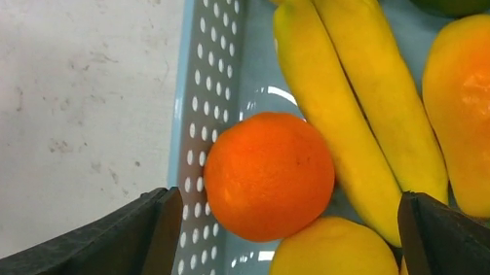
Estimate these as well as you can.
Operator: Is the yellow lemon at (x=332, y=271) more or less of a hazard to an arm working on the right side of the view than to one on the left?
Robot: more
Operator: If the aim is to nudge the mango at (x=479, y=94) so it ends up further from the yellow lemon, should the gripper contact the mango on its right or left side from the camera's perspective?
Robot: left
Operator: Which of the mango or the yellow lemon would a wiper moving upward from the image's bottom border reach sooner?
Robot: the yellow lemon
